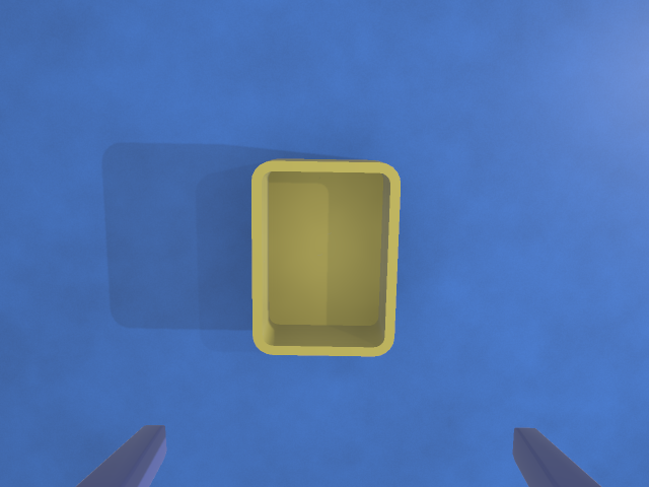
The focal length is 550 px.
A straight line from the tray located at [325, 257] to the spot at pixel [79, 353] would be 16 cm long.
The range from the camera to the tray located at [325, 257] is 31 cm.
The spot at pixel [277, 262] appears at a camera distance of 31 cm.
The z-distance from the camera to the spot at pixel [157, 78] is 29 cm.
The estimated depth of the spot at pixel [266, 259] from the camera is 29 cm.
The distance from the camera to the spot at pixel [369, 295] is 31 cm.
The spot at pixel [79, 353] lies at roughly 32 cm from the camera.
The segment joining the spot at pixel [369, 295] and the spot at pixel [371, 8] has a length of 15 cm.
